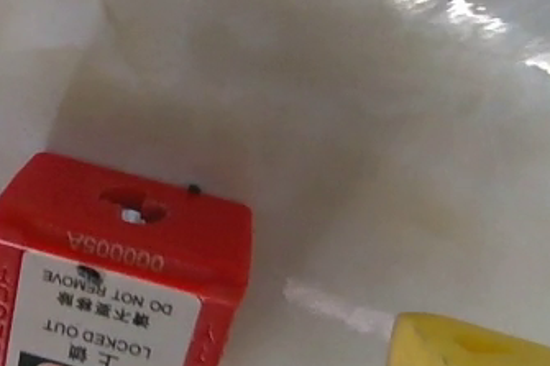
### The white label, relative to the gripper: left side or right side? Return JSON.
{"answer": "left"}

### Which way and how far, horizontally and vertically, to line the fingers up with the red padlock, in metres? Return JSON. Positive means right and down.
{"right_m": -0.010, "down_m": -0.010}

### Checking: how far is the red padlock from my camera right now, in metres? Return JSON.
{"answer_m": 0.093}

